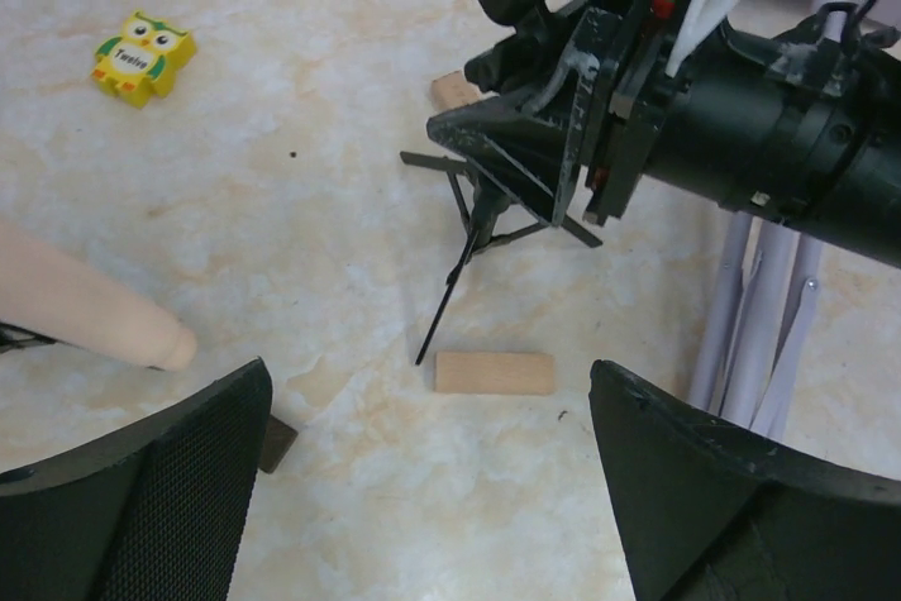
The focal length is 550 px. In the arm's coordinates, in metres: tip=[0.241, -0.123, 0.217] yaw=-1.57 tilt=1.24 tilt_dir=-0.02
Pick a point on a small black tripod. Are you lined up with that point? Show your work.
Small black tripod: at (486, 209)
Going straight down, the gripper lands at: (409, 453)
Error right in the picture ≈ 0.039 m
Error up in the picture ≈ 0.127 m
Picture right, in the arm's axes = (cos(yaw), sin(yaw)) = (cos(-1.57), sin(-1.57)) = (0.001, -1.000)
Picture up, in the arm's axes = (-sin(yaw), cos(yaw)) = (1.000, 0.001)
Move = error right · picture right + error up · picture up = 0.039 · (0.001, -1.000) + 0.127 · (1.000, 0.001) = (0.127, -0.039) m
Goal = tip + move = (0.241, -0.123) + (0.127, -0.039) = (0.368, -0.162) m
Distance to move = √(0.127² + (-0.039)²) = 0.133 m
Lined up (within 0.02 m)? 0.133 ≥ 0.02, so no
